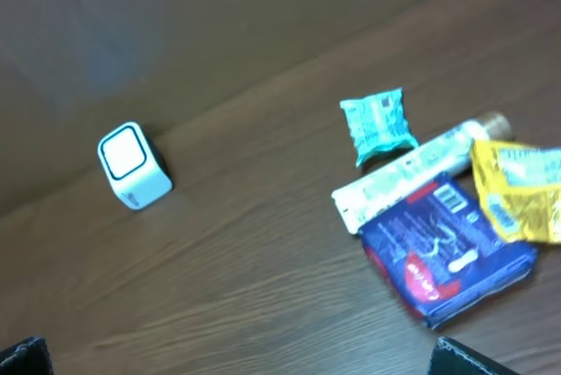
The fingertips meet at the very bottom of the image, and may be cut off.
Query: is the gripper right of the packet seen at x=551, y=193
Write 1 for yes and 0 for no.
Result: 0
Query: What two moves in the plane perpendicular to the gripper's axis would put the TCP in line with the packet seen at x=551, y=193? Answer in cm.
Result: right 31.7 / down 7.2
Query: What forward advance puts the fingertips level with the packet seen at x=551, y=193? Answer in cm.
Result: 29.7
